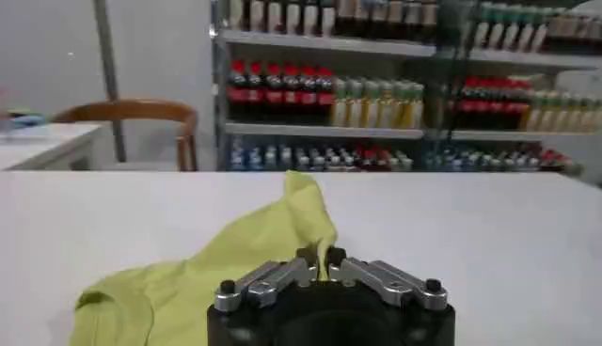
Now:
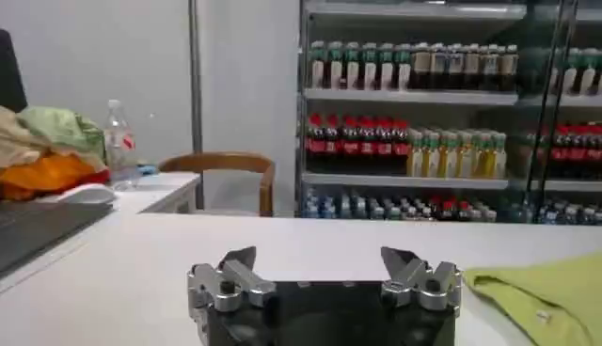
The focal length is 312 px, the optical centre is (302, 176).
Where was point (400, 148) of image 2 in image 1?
[323, 97]
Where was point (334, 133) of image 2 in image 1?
[257, 80]
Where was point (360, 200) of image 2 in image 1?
[286, 150]
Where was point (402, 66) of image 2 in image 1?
[326, 10]
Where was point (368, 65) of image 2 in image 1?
[291, 6]
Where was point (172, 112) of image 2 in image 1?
[76, 51]
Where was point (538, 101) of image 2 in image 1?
[452, 53]
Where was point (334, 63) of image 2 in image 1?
[255, 2]
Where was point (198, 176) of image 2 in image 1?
[98, 127]
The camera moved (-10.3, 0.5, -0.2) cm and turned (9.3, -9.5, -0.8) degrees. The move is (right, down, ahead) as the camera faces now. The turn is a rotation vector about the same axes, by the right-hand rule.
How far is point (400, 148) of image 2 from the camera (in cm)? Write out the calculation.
Match in image 1: (323, 97)
Lens distortion: small
With the camera's turn undone = (323, 97) rotated by (-9.3, 9.5, 0.8) degrees = (376, 149)
Shift in x = 376 − 400 = -24 px
Pixels from centre = 376 − 302 = 74 px
Depth = (focal length × move right − pixels from centre × move ahead) / shift = (312 × (-10.3) − 74 × (-0.2)) / (-24) = (-3213.6 − (-14.8)) / (-24) = -3198.8 / (-24) = 133.3 cm
